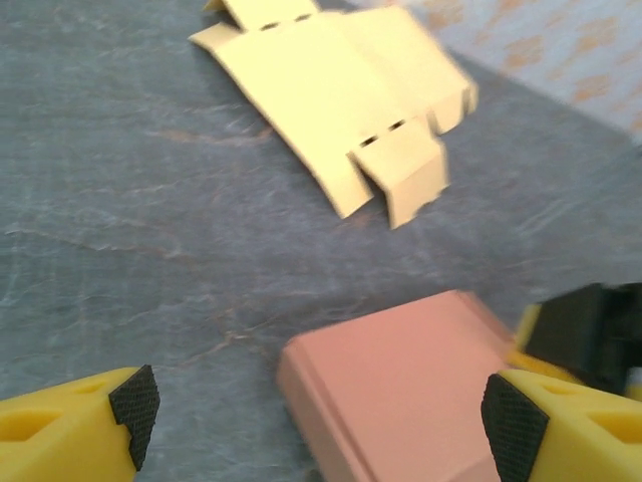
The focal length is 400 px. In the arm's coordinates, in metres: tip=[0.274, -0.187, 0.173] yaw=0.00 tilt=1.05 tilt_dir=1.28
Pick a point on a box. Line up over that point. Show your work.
Box: pixel (382, 387)
Where the gripper would land: (197, 436)
Gap right in the image ≈ 0.085 m
Gap up in the image ≈ 0.023 m
Image right, in the arm's axes = (cos(yaw), sin(yaw)) = (cos(0.00), sin(0.00)) = (1.000, 0.000)
Image up, in the arm's axes = (-sin(yaw), cos(yaw)) = (0.000, 1.000)
Move = gap right × image right + gap up × image up = 0.085 × (1.000, 0.000) + 0.023 × (0.000, 1.000) = (0.085, 0.023) m
Target = tip + move = (0.274, -0.187) + (0.085, 0.023) = (0.359, -0.164) m
Distance to move = √(0.085² + 0.023²) = 0.088 m
Already lined up (within 0.02 m)? 0.088 ≥ 0.02, so no
